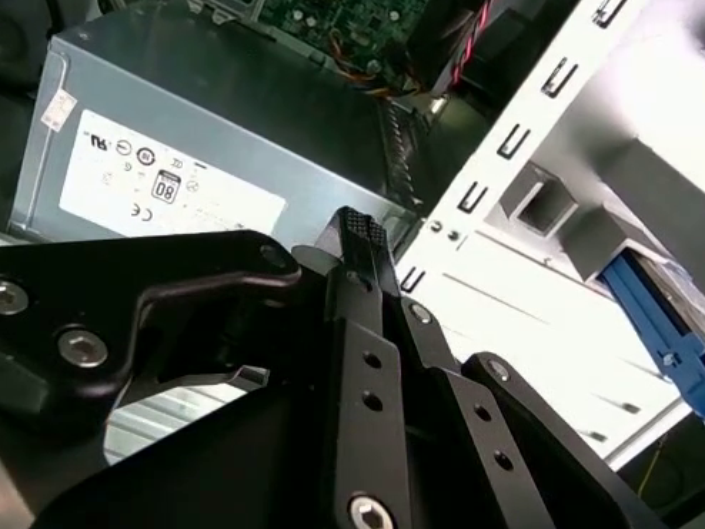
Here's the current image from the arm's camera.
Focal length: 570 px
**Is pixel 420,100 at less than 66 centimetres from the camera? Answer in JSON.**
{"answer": true}

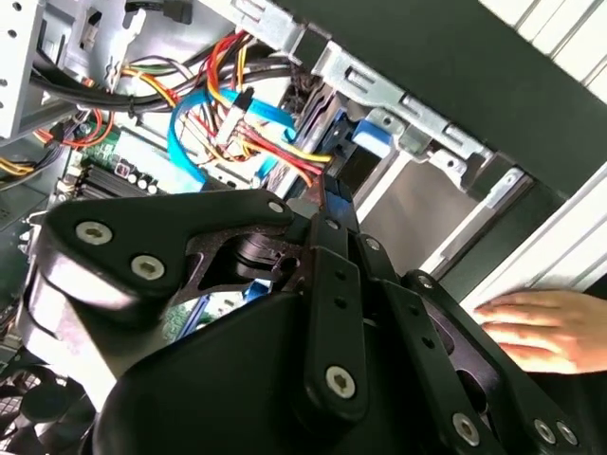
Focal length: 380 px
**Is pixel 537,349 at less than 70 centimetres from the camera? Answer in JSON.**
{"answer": true}

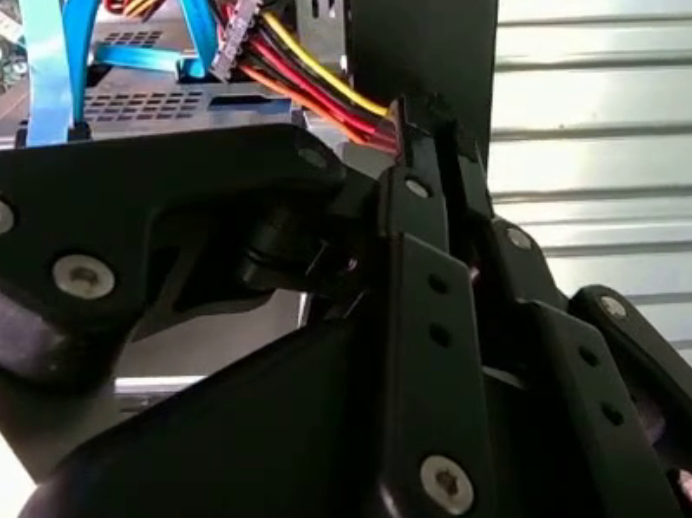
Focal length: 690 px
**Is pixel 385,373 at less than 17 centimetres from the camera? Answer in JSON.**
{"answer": true}

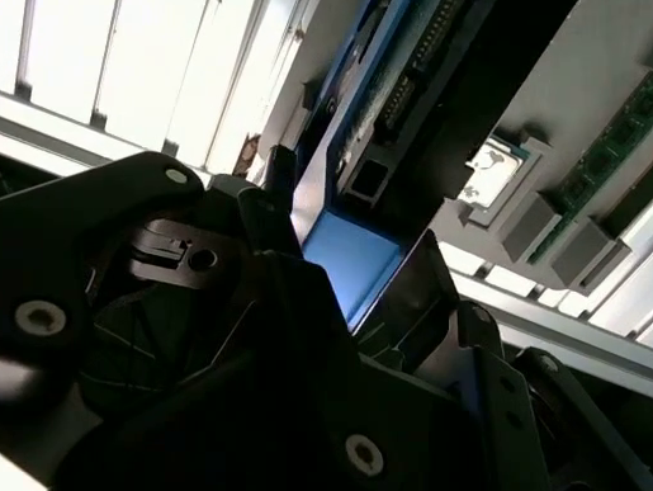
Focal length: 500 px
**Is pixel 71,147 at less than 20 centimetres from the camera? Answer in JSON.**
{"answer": false}

